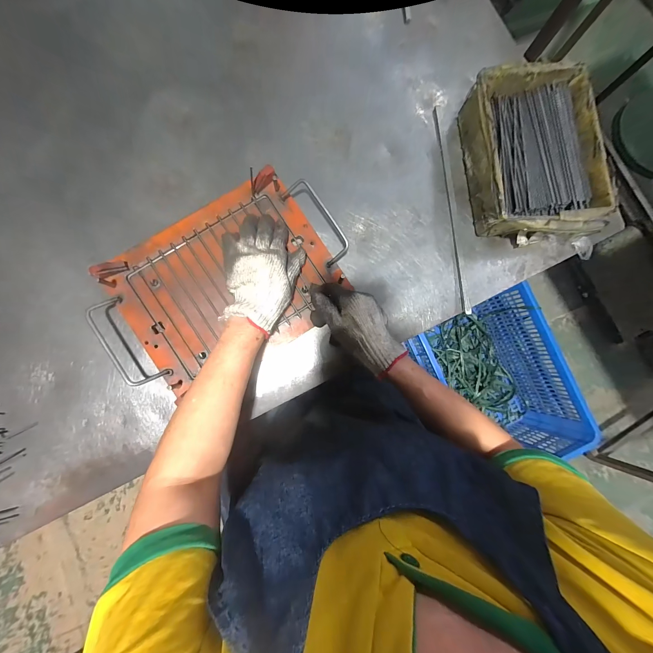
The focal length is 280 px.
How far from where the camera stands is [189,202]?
17.53 inches

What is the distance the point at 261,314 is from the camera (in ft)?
1.182

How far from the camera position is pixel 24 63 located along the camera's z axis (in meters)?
0.457

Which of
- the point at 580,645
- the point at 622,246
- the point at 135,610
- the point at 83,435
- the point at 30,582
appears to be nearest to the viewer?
the point at 580,645

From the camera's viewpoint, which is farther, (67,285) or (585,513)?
(67,285)

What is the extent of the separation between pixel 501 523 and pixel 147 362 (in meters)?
0.455

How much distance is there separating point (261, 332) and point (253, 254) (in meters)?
0.103

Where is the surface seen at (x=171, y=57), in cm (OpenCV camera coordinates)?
(-26.4, -45.7, 47.5)

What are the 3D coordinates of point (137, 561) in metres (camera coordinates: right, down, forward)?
(-0.140, 0.174, 0.207)

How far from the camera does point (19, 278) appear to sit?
42.2cm

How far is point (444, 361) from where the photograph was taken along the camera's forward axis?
1.110 m

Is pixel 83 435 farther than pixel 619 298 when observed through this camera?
No

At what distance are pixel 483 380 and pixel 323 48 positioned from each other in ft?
3.721

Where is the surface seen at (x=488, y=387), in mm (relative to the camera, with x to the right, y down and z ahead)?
(648, 243, 1122)

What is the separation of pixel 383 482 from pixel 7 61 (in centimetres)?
83.7

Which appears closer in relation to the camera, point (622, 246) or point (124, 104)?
point (124, 104)

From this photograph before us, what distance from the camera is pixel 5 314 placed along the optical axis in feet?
1.359

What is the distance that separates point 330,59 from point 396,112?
0.146 m

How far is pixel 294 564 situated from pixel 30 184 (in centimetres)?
63.3

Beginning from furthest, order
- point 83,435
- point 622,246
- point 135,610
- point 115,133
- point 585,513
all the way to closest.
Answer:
point 622,246
point 115,133
point 83,435
point 585,513
point 135,610

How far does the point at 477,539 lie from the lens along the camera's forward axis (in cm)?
19.5

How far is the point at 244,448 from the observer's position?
0.493 meters

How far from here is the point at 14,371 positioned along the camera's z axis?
0.407 metres
